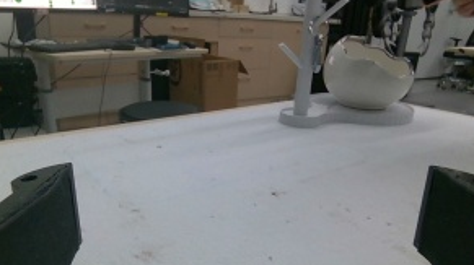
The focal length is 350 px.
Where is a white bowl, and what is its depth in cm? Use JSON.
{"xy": [368, 75], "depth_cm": 51.3}
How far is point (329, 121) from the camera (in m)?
0.52
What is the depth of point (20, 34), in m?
1.58
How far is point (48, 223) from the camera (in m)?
0.07
